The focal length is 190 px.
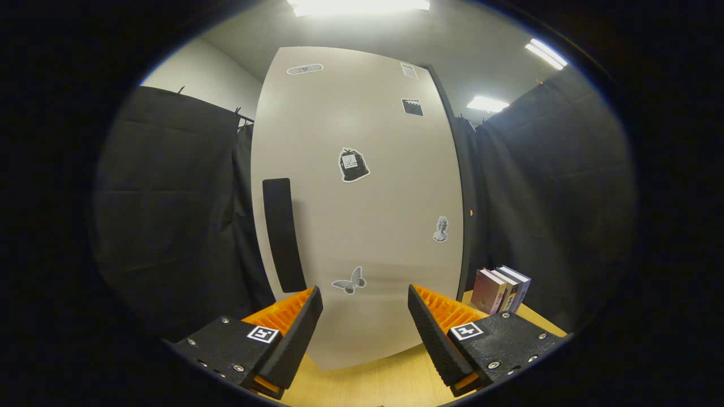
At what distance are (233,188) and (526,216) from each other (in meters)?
1.76

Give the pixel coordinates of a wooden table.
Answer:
(367, 385)

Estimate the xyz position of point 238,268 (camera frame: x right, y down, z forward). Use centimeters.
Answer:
(-69.2, 35.7, 77.6)

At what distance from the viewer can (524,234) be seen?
2.639ft

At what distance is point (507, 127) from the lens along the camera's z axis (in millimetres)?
892

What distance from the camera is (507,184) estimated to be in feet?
3.23

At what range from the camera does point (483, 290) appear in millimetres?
502

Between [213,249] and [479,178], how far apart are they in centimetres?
186.7

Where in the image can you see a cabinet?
(362, 198)

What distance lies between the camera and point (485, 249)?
1.16 meters

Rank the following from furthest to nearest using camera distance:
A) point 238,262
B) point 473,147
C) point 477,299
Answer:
point 473,147
point 238,262
point 477,299

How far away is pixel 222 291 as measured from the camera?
628 millimetres

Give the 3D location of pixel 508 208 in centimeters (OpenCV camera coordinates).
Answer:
(93.9, -2.0, 96.9)

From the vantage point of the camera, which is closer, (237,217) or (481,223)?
(237,217)

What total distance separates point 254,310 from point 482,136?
2.19 meters

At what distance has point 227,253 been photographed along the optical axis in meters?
0.74

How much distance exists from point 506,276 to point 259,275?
3.658ft

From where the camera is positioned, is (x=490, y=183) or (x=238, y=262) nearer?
(x=238, y=262)

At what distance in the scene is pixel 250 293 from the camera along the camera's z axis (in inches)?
30.94
